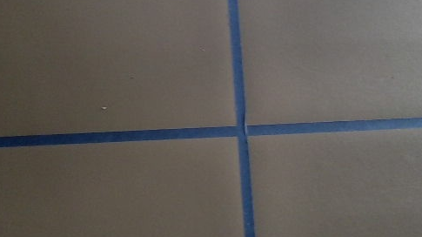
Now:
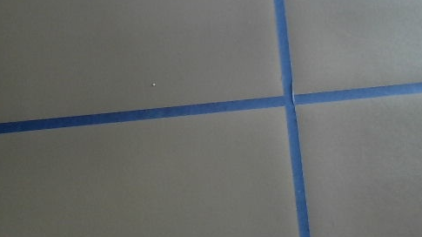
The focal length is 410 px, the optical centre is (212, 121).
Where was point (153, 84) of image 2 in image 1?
[104, 108]
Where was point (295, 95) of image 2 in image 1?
[248, 126]
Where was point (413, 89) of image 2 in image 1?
[368, 125]
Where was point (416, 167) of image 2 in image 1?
[368, 205]
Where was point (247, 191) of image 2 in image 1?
[194, 222]
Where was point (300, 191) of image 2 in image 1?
[248, 224]
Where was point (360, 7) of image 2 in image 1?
[318, 40]
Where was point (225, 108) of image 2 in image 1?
[176, 135]
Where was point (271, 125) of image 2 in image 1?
[222, 156]
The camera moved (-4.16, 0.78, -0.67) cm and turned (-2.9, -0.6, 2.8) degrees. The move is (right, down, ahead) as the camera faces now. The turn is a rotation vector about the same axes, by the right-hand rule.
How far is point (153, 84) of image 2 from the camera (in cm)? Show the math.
In image 1: (104, 108)
Lens distortion: small
Corrected for the turn = (104, 108) rotated by (2.9, 0.6, -2.8) degrees = (107, 92)
Shift in x = 107 − 153 = -46 px
Pixels from centre = 107 − 212 = -105 px
Depth = (focal length × move right − pixels from centre × move ahead) ÷ shift = (410 × (-4.16) − (-105) × (-0.67)) ÷ (-46) = (-1705.6 − 70.35) ÷ (-46) = -1775.95 ÷ (-46) = 38.6 cm
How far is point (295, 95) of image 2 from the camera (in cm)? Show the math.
In image 1: (248, 126)
Lens distortion: small
Corrected for the turn = (248, 126) rotated by (2.9, 0.6, -2.8) degrees = (252, 103)
Shift in x = 252 − 295 = -43 px
Pixels from centre = 252 − 212 = 40 px
Depth = (focal length × move right − pixels from centre × move ahead) ÷ shift = (410 × (-4.16) − 40 × (-0.67)) ÷ (-43) = (-1705.6 − (-26.8)) ÷ (-43) = -1678.8 ÷ (-43) = 39.0 cm
